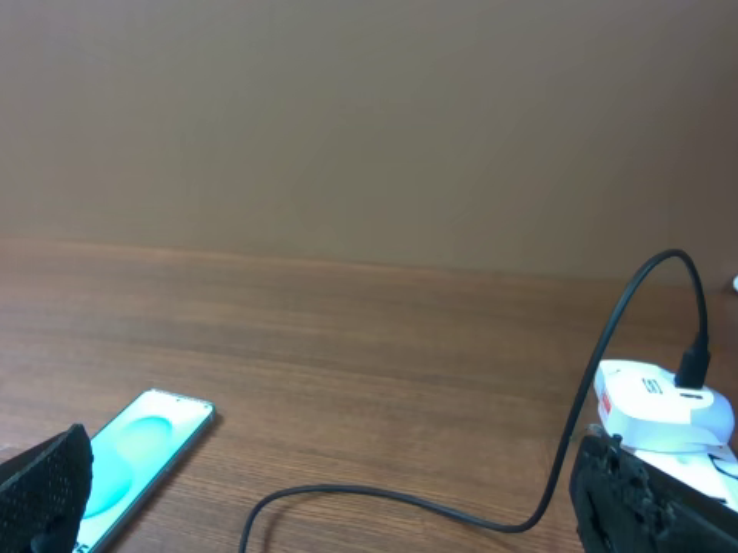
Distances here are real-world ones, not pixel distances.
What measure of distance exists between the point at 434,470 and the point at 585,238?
382mm

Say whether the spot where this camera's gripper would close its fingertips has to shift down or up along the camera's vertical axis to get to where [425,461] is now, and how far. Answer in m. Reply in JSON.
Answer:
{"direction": "down", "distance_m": 0.092}

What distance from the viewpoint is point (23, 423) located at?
1.190 ft

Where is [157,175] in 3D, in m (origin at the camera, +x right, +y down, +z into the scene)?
(-0.284, -0.135, 0.648)

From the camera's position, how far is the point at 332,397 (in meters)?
0.405

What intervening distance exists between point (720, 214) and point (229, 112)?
57.1 centimetres

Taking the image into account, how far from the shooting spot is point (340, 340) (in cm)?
48.4

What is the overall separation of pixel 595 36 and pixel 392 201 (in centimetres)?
27.0

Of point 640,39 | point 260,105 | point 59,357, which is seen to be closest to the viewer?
point 59,357

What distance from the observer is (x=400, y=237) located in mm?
636

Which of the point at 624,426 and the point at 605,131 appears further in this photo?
the point at 605,131

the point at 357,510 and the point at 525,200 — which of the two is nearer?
the point at 357,510

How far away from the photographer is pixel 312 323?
0.514 metres

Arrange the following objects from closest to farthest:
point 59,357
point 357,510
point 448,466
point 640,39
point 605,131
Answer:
point 357,510
point 448,466
point 59,357
point 640,39
point 605,131

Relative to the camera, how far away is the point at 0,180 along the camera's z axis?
27.12 inches

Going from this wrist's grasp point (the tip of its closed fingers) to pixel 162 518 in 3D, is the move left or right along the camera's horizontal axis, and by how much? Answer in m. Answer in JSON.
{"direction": "left", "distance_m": 0.118}

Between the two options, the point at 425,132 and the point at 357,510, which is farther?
the point at 425,132

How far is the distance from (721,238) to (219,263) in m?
0.596

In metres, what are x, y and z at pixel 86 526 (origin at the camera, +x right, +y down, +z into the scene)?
(-0.164, 0.145, 0.277)

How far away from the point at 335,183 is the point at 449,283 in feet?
0.607

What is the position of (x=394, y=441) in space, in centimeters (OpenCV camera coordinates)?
(1.8, 11.9, 36.1)

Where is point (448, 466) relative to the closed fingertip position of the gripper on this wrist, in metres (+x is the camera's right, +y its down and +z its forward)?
(0.060, 0.094, 0.247)

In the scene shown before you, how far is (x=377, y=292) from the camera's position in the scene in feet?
1.903

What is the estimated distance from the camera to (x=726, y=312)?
552mm

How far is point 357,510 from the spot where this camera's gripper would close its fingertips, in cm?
23.8

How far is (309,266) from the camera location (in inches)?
25.20

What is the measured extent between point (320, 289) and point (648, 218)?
381 mm
